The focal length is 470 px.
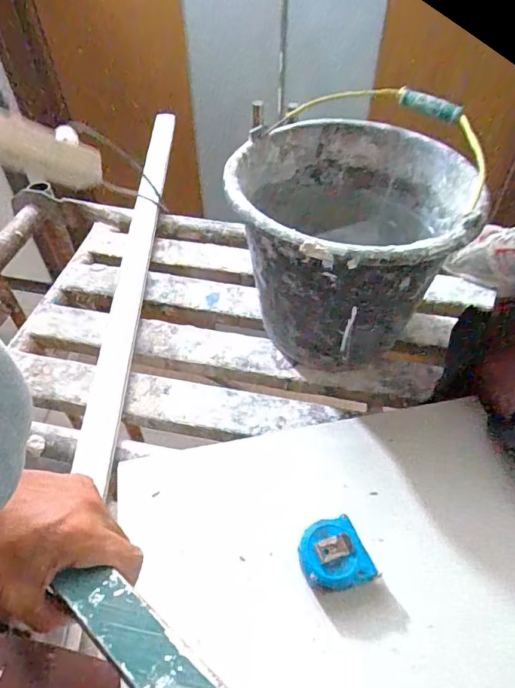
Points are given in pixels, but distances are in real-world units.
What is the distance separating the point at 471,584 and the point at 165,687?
1.015 ft

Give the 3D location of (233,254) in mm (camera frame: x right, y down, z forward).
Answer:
(-41, -151, 800)

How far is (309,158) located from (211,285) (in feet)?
0.765

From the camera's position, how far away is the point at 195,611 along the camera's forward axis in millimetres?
430

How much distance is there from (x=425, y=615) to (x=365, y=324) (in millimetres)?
288

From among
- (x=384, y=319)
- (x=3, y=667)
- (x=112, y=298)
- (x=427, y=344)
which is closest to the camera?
(x=3, y=667)

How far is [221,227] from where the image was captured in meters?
0.827

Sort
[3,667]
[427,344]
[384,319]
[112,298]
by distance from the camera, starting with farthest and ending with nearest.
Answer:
[112,298]
[427,344]
[384,319]
[3,667]

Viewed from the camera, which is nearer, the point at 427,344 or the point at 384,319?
the point at 384,319

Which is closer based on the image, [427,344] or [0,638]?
[0,638]

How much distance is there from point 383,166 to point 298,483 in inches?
16.24

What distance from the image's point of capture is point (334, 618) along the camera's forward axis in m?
0.423

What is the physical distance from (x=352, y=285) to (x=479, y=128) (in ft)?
1.117

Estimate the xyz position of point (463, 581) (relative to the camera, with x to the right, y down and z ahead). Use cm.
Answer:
(19.3, 22.2, 44.4)

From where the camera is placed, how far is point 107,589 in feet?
1.021

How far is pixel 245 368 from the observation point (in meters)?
0.634

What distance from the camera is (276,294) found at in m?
0.553

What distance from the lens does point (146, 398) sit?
60.2 cm

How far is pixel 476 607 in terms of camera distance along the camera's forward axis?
42.9 centimetres

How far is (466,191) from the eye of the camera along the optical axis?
1.712 ft

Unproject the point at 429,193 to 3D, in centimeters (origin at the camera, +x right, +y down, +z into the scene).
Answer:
(21.1, -18.4, 57.9)

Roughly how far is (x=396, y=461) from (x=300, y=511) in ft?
0.386

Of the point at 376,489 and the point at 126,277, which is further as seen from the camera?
the point at 126,277
